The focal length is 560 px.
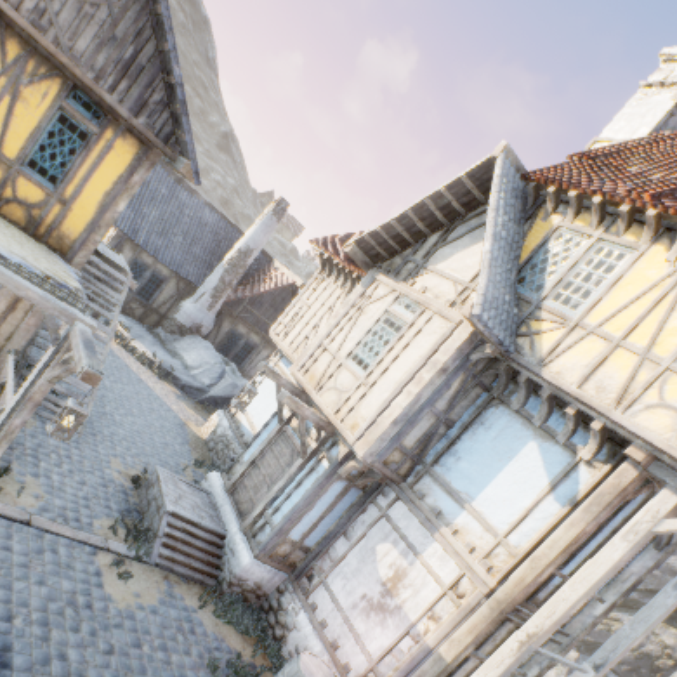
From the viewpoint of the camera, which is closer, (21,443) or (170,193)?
(21,443)

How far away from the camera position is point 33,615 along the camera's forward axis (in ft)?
21.9

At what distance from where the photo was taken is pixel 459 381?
33.1ft

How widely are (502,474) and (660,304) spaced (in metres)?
3.40

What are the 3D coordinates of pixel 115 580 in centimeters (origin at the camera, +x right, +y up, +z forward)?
(-369, -401, 844)

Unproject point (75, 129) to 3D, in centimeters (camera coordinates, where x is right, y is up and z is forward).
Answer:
(-485, 375, 1041)

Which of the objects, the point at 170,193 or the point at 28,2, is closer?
the point at 28,2

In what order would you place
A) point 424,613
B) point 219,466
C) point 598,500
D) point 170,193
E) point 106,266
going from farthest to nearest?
point 170,193
point 219,466
point 106,266
point 424,613
point 598,500

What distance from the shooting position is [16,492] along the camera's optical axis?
860 centimetres

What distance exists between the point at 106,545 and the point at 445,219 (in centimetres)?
934

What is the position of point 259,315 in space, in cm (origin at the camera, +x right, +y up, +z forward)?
(-367, 91, 2537)

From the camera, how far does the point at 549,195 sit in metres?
10.9

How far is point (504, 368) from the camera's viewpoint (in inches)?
390

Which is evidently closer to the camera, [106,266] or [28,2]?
[28,2]

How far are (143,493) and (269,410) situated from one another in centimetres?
554

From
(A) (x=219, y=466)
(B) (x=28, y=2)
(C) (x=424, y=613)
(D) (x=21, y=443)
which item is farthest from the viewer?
(A) (x=219, y=466)

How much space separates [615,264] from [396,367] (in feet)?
12.7

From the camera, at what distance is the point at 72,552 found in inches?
326

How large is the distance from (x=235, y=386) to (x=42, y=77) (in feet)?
43.9

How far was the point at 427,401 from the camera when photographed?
993 centimetres

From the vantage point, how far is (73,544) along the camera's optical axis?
849 cm

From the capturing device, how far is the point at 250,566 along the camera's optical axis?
10216mm

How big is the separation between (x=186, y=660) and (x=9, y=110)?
9750mm
